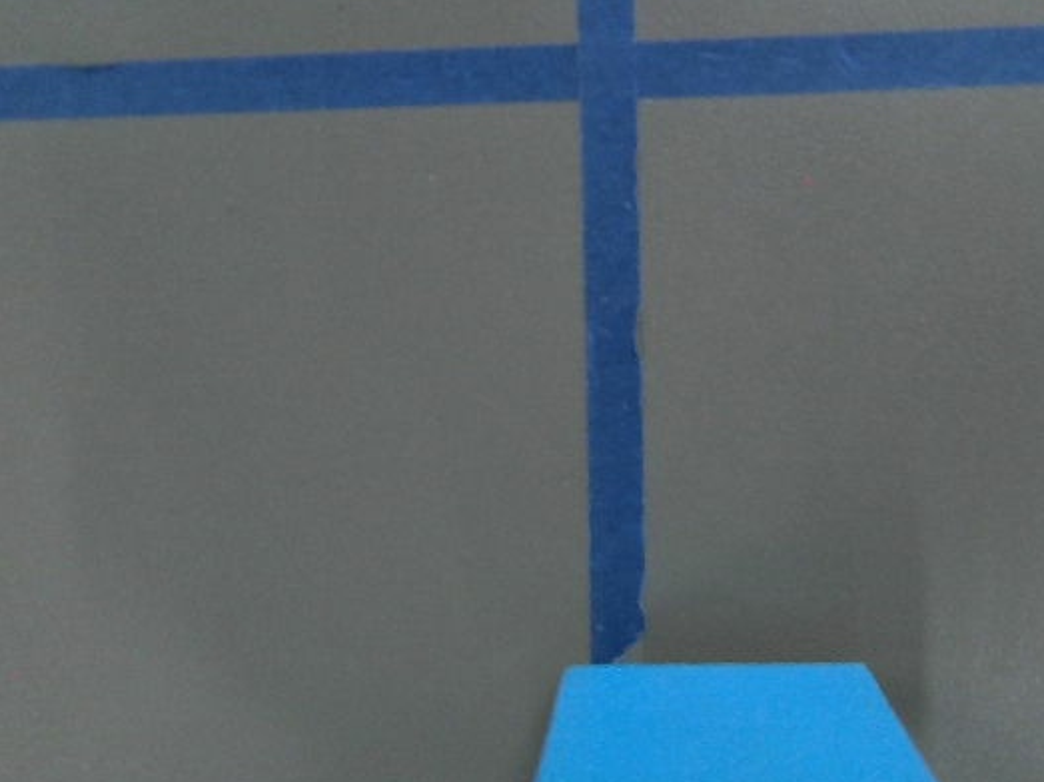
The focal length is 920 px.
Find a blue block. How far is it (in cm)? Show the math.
Pixel: (651, 743)
Opposite edges: (545, 744), (911, 744)
Span in pixels = 911 − 545 = 366 px
Physical span ≈ 4.8 cm
Distance from the camera = focal length × physical span / span in pixels = 920 × 4.8 / 366 = 12.1 cm
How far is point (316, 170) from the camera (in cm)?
16.6
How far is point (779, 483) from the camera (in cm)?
16.3
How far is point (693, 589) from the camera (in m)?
0.164
